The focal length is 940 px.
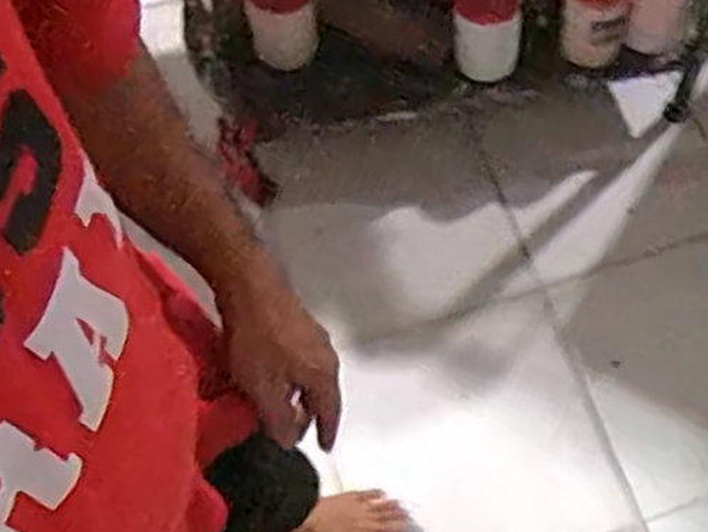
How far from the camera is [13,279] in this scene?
0.297 m

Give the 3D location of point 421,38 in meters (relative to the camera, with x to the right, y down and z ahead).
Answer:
(0.110, -0.370, 1.523)

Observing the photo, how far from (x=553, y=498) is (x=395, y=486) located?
0.236 m

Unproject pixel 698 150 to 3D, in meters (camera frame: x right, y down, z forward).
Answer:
(0.621, -0.209, 1.644)

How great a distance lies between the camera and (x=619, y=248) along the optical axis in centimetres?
157.6

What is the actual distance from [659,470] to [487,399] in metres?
0.284

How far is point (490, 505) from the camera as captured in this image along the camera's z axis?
1403mm

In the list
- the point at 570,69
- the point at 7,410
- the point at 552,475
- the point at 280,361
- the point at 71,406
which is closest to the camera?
the point at 7,410

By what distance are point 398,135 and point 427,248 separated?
20.1cm

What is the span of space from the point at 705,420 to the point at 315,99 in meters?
0.809

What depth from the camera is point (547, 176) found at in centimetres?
158.8

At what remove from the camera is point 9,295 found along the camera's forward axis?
0.297m

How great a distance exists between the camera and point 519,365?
4.938 ft

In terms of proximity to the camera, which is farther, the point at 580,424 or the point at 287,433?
the point at 580,424

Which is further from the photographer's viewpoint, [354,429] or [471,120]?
[471,120]

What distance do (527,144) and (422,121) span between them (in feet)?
0.610

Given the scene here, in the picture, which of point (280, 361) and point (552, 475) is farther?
point (552, 475)

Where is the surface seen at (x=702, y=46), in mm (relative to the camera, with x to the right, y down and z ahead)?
(614, -386, 1599)

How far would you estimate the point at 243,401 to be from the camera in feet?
2.208

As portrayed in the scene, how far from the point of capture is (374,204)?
5.257ft

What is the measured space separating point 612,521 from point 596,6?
78.4cm

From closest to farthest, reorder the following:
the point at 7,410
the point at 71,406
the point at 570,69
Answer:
1. the point at 7,410
2. the point at 71,406
3. the point at 570,69

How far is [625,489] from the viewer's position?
4.534ft
